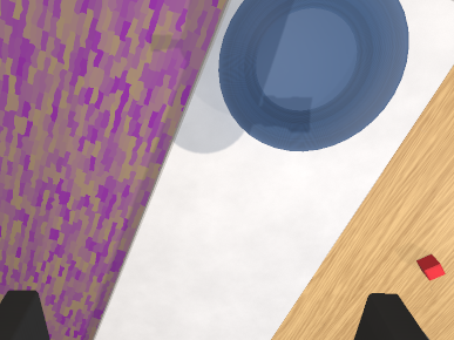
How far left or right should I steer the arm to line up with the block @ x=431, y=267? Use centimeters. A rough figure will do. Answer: right: 27 cm
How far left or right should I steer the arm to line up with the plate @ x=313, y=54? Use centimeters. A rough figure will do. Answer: right: 10 cm
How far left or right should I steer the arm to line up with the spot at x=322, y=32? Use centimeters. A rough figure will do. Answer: right: 11 cm
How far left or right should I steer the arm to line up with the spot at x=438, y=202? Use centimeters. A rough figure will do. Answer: right: 27 cm
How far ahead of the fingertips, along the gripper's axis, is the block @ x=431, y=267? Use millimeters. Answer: approx. 226 mm
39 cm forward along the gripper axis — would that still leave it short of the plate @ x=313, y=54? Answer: no
